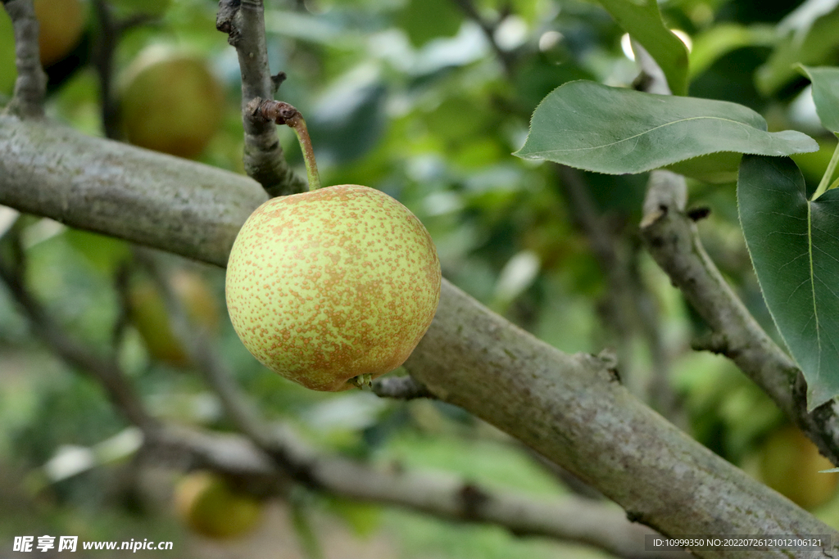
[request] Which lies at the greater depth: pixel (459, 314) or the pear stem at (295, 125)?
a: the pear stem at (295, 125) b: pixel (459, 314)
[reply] b
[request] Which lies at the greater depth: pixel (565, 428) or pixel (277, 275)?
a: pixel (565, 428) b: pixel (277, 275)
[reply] a
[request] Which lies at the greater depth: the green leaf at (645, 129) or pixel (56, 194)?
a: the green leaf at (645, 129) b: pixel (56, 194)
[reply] b
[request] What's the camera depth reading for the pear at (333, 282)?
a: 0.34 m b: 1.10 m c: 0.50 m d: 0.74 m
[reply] a
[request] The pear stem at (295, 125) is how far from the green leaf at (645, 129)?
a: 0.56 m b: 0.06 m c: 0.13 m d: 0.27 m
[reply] c
